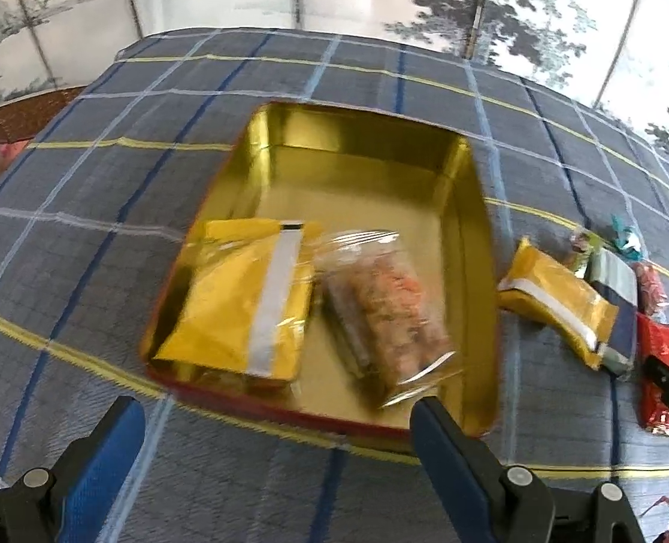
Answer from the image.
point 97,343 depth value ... 20 centimetres
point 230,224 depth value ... 22 centimetres
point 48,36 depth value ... 82 centimetres
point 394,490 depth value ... 17 centimetres
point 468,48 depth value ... 85 centimetres
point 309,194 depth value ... 29 centimetres
